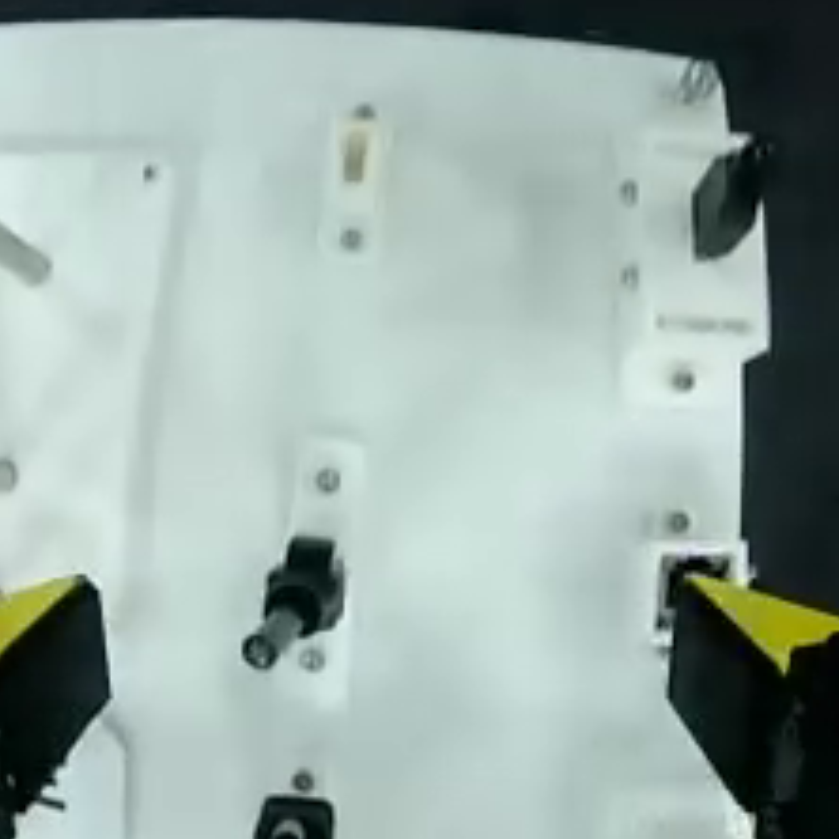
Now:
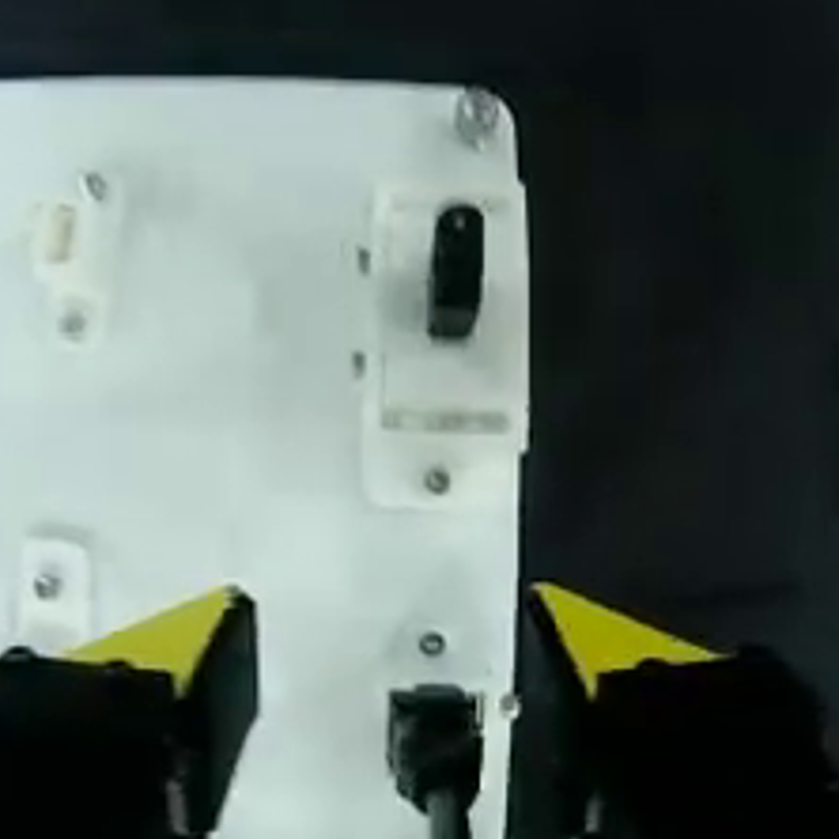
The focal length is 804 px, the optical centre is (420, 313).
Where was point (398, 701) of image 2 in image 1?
[671, 560]
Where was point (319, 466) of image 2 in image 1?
[582, 368]
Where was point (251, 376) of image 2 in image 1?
[520, 289]
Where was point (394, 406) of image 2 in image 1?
[661, 313]
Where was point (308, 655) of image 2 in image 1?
[570, 536]
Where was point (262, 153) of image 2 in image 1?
[516, 99]
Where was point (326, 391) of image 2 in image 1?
[587, 302]
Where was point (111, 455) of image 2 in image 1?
[391, 358]
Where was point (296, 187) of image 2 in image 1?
[549, 130]
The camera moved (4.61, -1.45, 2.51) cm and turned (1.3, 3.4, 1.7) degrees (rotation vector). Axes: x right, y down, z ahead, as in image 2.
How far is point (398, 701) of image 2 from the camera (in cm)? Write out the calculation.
Match in image 1: (671, 560)
Lens distortion: too large to triangulate
Depth by eye ≈ 12.2 cm
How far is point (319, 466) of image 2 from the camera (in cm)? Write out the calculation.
Match in image 1: (582, 368)
Lens distortion: small
With the camera's turn undone = (582, 368) rotated by (-1.3, -3.4, -1.7) degrees = (535, 382)
Disparity in x = 535 - 319 = 216 px
Pixels from centre = 535 - 420 = 115 px
Depth = (focal length · move right - pixels from centre · move ahead) / disparity = (804 · 4.61 - 115 · 2.51) / 216 = (3706.44 - 288.65) / 216 = 3417.79 / 216 = 15.8 cm
